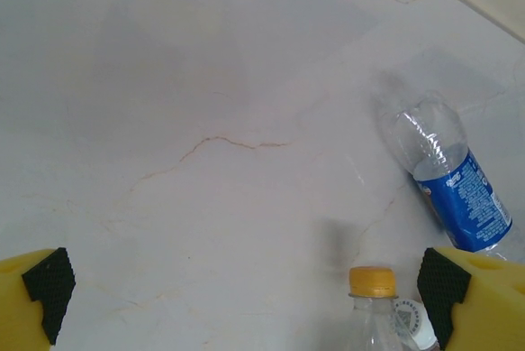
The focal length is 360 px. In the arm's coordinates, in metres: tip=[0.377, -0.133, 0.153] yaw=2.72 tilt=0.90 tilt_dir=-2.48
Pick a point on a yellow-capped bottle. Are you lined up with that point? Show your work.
Yellow-capped bottle: at (377, 330)
Where the gripper would land, going straight down: (126, 257)
Gap right in the picture ~ 0.160 m
Gap up in the picture ~ -0.050 m
Picture right, in the arm's axes = (cos(yaw), sin(yaw)) = (cos(2.72), sin(2.72)) = (-0.912, 0.409)
Picture up, in the arm's axes = (-sin(yaw), cos(yaw)) = (-0.409, -0.912)
Move = gap right * picture right + gap up * picture up = 0.160 * (-0.912, 0.409) + (-0.050) * (-0.409, -0.912) = (-0.125, 0.111) m
Goal = tip + move = (0.377, -0.133) + (-0.125, 0.111) = (0.252, -0.022) m
Distance to move = sqrt((-0.125)**2 + 0.111**2) = 0.167 m
Lined up (within 0.02 m)? 0.167 >= 0.02, so no
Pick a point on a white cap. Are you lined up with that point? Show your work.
White cap: at (411, 312)
Where the gripper would land, going straight down: (126, 257)
Gap right in the picture ~ 0.195 m
Gap up in the picture ~ -0.041 m
Picture right, in the arm's axes = (cos(yaw), sin(yaw)) = (cos(2.72), sin(2.72)) = (-0.912, 0.409)
Picture up, in the arm's axes = (-sin(yaw), cos(yaw)) = (-0.409, -0.912)
Move = gap right * picture right + gap up * picture up = 0.195 * (-0.912, 0.409) + (-0.041) * (-0.409, -0.912) = (-0.161, 0.117) m
Goal = tip + move = (0.377, -0.133) + (-0.161, 0.117) = (0.216, -0.016) m
Distance to move = sqrt((-0.161)**2 + 0.117**2) = 0.199 m
Lined up (within 0.02 m)? 0.199 >= 0.02, so no
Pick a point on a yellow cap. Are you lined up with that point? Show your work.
Yellow cap: at (367, 281)
Where the gripper would land, going straight down: (126, 257)
Gap right in the picture ~ 0.149 m
Gap up in the picture ~ -0.017 m
Picture right, in the arm's axes = (cos(yaw), sin(yaw)) = (cos(2.72), sin(2.72)) = (-0.912, 0.409)
Picture up, in the arm's axes = (-sin(yaw), cos(yaw)) = (-0.409, -0.912)
Move = gap right * picture right + gap up * picture up = 0.149 * (-0.912, 0.409) + (-0.017) * (-0.409, -0.912) = (-0.129, 0.076) m
Goal = tip + move = (0.377, -0.133) + (-0.129, 0.076) = (0.248, -0.057) m
Distance to move = sqrt((-0.129)**2 + 0.076**2) = 0.150 m
Lined up (within 0.02 m)? 0.150 >= 0.02, so no
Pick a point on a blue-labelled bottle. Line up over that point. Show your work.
Blue-labelled bottle: at (423, 132)
Where the gripper would land, going straight down: (126, 257)
Gap right in the picture ~ 0.235 m
Gap up in the picture ~ 0.099 m
Picture right, in the arm's axes = (cos(yaw), sin(yaw)) = (cos(2.72), sin(2.72)) = (-0.912, 0.409)
Picture up, in the arm's axes = (-sin(yaw), cos(yaw)) = (-0.409, -0.912)
Move = gap right * picture right + gap up * picture up = 0.235 * (-0.912, 0.409) + 0.099 * (-0.409, -0.912) = (-0.255, 0.006) m
Goal = tip + move = (0.377, -0.133) + (-0.255, 0.006) = (0.122, -0.127) m
Distance to move = sqrt((-0.255)**2 + 0.006**2) = 0.255 m
Lined up before moving (within 0.02 m)? 0.255 >= 0.02, so no
